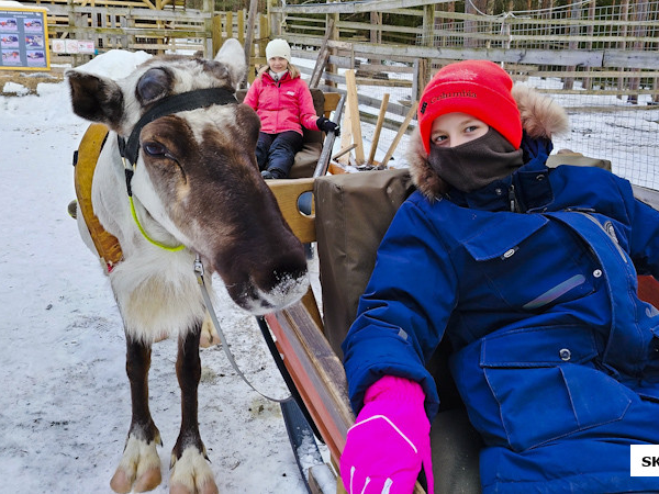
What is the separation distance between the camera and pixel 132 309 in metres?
2.25

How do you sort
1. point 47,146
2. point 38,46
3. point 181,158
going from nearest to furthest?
point 181,158 < point 47,146 < point 38,46

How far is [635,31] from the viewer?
15672 millimetres

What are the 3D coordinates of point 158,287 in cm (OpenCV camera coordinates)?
(-67, 16, 222)

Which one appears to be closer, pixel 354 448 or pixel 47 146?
pixel 354 448

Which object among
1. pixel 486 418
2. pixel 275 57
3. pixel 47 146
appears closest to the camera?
pixel 486 418

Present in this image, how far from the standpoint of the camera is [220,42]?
13932mm

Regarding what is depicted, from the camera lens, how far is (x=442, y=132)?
172 cm

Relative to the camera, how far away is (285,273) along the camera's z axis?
4.89ft

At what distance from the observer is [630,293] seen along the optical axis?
1497 millimetres

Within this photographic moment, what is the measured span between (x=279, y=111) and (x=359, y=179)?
135 inches

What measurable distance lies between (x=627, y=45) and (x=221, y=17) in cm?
1168

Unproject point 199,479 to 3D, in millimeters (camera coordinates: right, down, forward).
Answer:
(-513, 918, 2230)

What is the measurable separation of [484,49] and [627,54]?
5.30ft

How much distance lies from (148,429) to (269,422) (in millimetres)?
559

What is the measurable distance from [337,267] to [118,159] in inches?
38.2

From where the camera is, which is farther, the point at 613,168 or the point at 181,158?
the point at 613,168

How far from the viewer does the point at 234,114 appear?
6.09 ft

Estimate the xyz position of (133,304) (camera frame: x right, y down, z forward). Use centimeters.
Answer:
(-77, 23, 224)

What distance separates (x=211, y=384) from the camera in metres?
3.00

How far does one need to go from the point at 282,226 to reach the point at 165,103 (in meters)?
0.62

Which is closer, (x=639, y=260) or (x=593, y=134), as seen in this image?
(x=639, y=260)

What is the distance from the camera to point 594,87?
18.3 m
